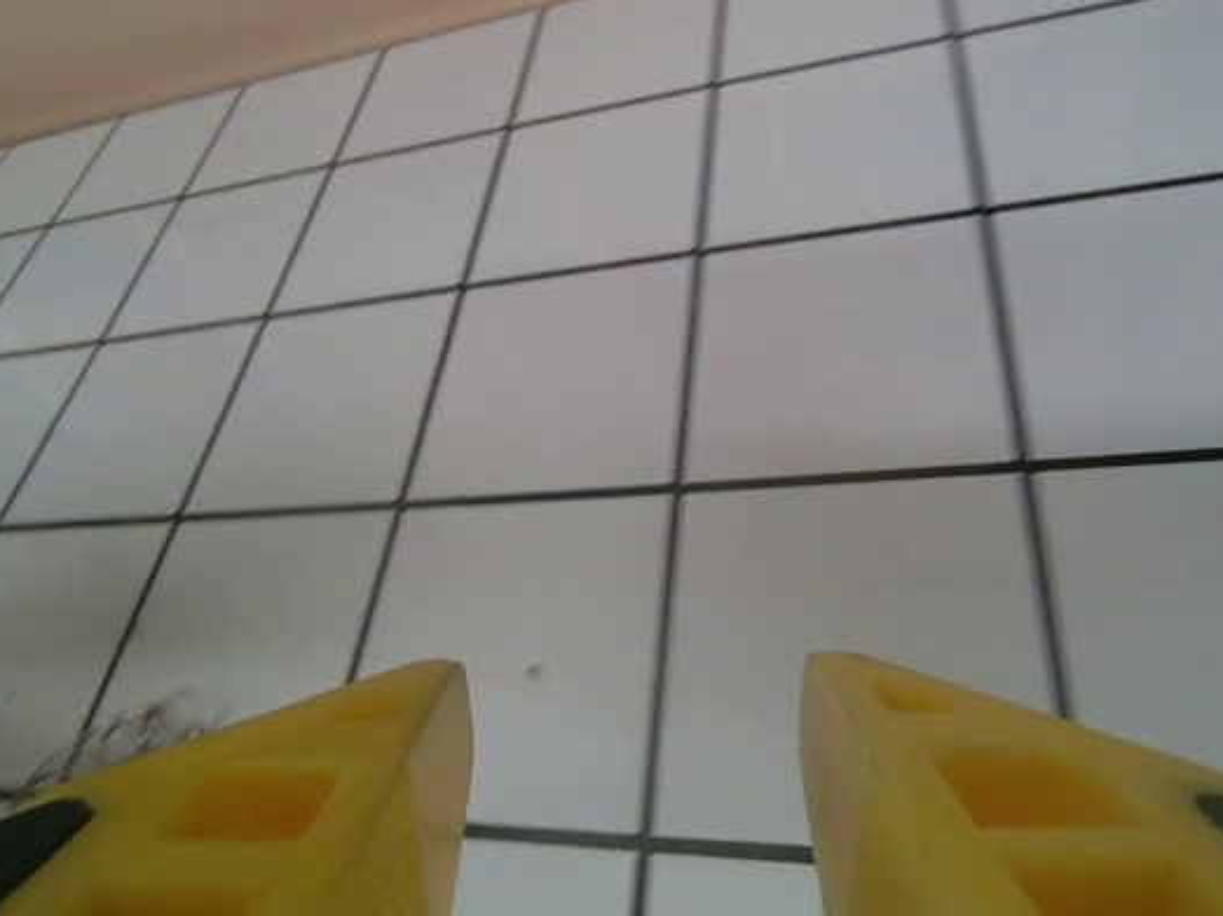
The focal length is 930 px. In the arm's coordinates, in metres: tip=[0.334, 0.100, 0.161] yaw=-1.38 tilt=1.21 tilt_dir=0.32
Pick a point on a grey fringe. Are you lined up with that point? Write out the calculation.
Grey fringe: pixel (130, 736)
Going straight down, the gripper lands: below the image
Gap right in the image ≈ -0.223 m
Gap up in the image ≈ 0.074 m
Image right, in the arm's axes = (cos(yaw), sin(yaw)) = (cos(-1.38), sin(-1.38)) = (0.190, -0.982)
Image up, in the arm's axes = (-sin(yaw), cos(yaw)) = (0.982, 0.190)
Move = gap right × image right + gap up × image up = -0.223 × (0.190, -0.982) + 0.074 × (0.982, 0.190) = (0.030, 0.233) m
Target = tip + move = (0.334, 0.100) + (0.030, 0.233) = (0.364, 0.333) m
Length of the move = √(0.030² + 0.233²) = 0.235 m
Lined up (within 0.02 m)? 0.235 ≥ 0.02, so no
